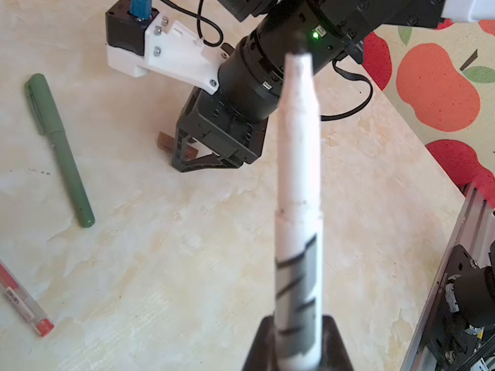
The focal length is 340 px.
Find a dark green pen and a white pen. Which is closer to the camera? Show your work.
Dark green pen: at (39, 94), depth: about 29.5 cm
White pen: at (298, 367), depth: about 6.8 cm
Compare the depths: 6.8 < 29.5
Closer: white pen
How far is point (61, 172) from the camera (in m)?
0.282
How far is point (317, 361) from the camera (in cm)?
7.1
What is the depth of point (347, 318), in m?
0.371
